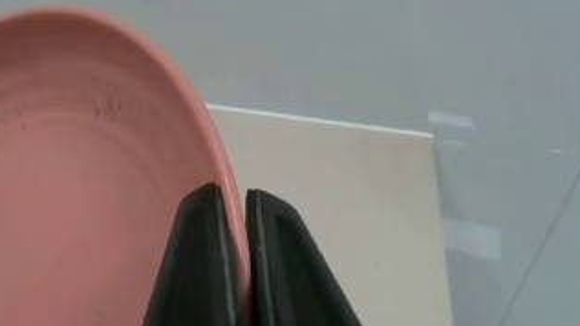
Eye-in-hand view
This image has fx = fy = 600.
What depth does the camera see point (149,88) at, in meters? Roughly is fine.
Looks like 0.16 meters.
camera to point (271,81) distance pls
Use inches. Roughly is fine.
The depth is 28 inches.
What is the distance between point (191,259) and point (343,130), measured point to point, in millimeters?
approx 611 millimeters
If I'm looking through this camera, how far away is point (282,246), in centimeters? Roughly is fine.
That's 11 centimeters.
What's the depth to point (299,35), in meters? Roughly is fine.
Approximately 0.67 meters.
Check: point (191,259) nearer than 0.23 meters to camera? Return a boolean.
true
